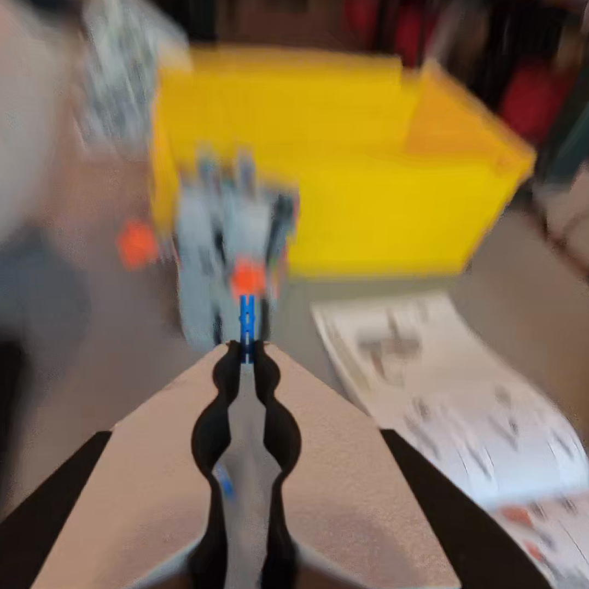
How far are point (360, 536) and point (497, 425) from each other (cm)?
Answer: 24.7 cm
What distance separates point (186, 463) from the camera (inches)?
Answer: 3.1 in
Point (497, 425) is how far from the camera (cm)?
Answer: 27.9 cm
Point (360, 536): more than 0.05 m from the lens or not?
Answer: yes
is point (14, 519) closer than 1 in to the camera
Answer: no
